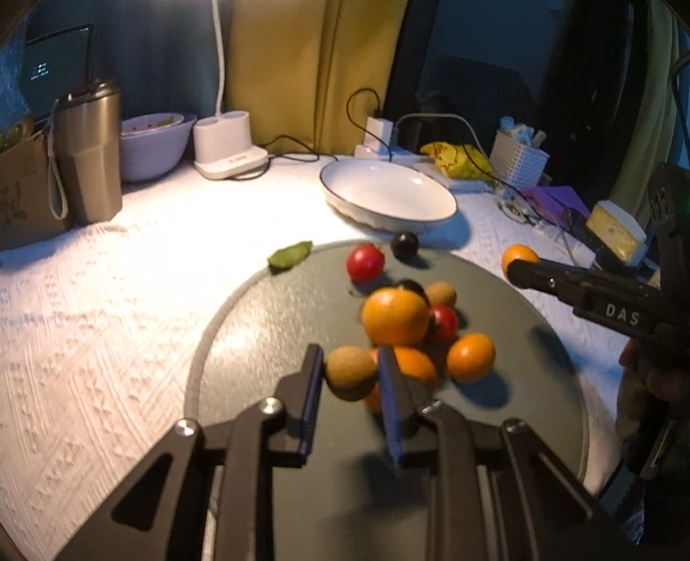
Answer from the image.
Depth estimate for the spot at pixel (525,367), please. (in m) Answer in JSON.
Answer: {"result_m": 0.189}
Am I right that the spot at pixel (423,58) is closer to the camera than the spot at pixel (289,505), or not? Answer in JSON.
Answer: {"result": false}
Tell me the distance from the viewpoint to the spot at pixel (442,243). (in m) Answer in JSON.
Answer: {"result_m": 0.308}
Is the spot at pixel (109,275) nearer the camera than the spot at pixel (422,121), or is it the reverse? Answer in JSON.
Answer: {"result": "spot at pixel (109,275)"}
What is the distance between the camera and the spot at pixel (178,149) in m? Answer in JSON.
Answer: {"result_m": 0.322}
